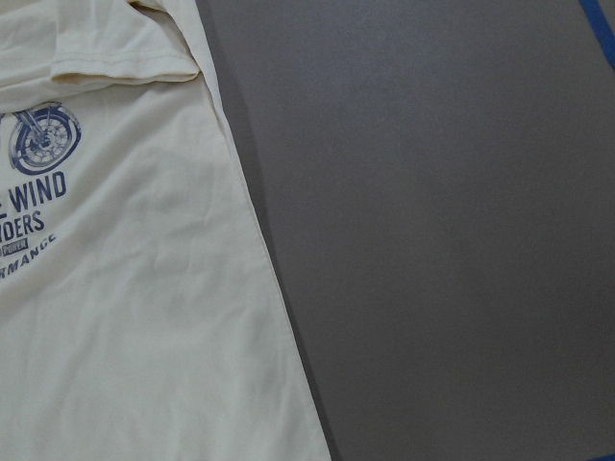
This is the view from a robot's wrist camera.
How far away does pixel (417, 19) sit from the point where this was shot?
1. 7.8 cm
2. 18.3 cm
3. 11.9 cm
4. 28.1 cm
4
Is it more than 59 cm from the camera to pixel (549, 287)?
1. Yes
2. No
2
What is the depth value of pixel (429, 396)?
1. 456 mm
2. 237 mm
2
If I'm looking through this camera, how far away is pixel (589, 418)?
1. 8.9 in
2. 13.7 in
1
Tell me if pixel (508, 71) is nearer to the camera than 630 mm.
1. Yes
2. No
1
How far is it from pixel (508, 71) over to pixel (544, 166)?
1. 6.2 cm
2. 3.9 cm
1
